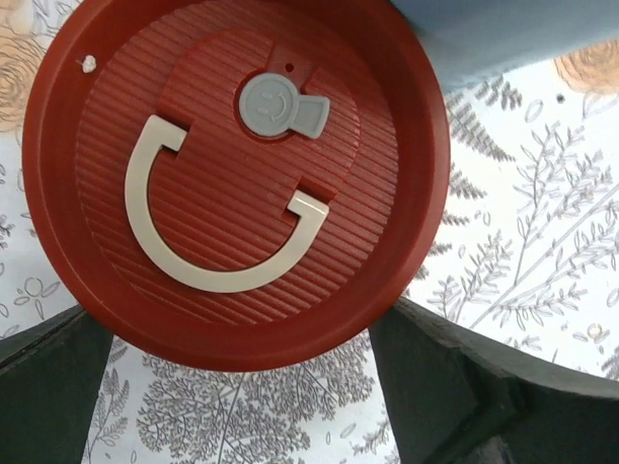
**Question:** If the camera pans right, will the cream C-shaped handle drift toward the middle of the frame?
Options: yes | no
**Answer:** no

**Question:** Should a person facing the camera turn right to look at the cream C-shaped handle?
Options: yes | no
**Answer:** yes

